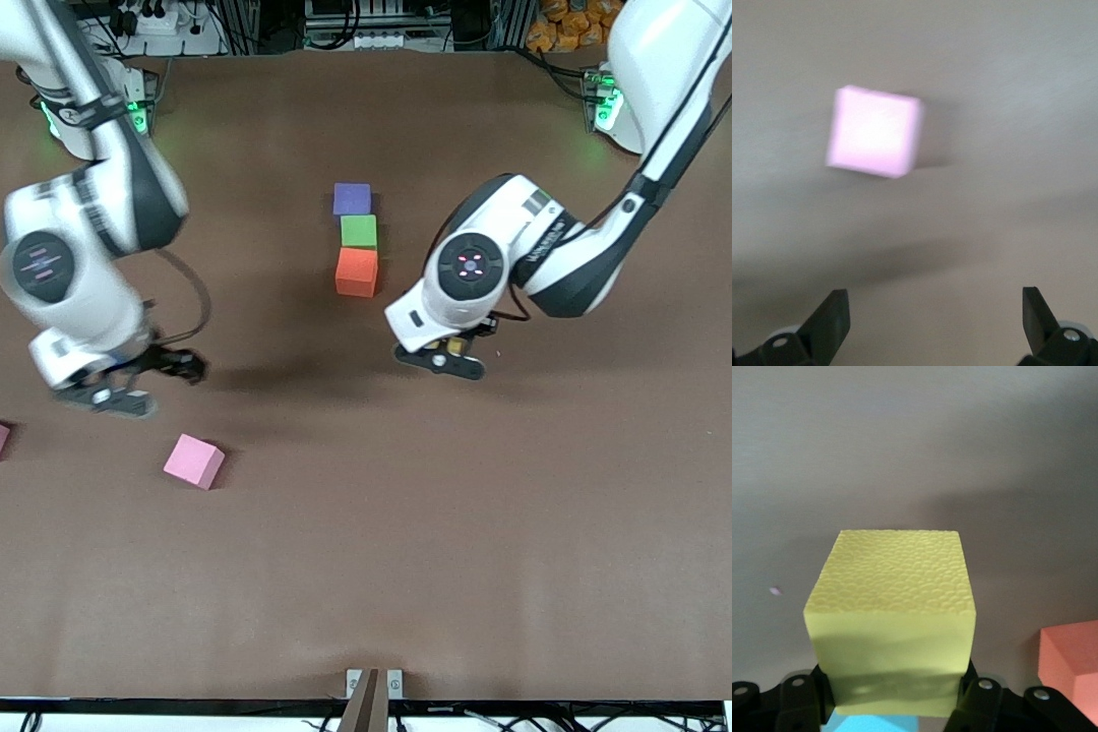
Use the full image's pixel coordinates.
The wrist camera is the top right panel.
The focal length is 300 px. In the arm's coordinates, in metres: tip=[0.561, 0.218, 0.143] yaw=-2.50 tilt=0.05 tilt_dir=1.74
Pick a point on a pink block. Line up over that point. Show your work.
Pink block: pixel (873, 131)
Where the gripper would land: (947, 219)
Error right in the picture ≈ -0.055 m
Error up in the picture ≈ 0.090 m
Picture right, in the arm's axes = (cos(yaw), sin(yaw)) = (cos(-2.50), sin(-2.50)) = (-0.801, -0.598)
Picture up, in the arm's axes = (-sin(yaw), cos(yaw)) = (0.598, -0.801)
Move = error right × picture right + error up × picture up = -0.055 × (-0.801, -0.598) + 0.090 × (0.598, -0.801) = (0.098, -0.039) m
Target = tip + move = (0.561, 0.218) + (0.098, -0.039) = (0.659, 0.179) m
Length of the move = √(0.098² + (-0.039)²) = 0.105 m
Lined up before moving (within 0.02 m)? 0.105 ≥ 0.02, so no
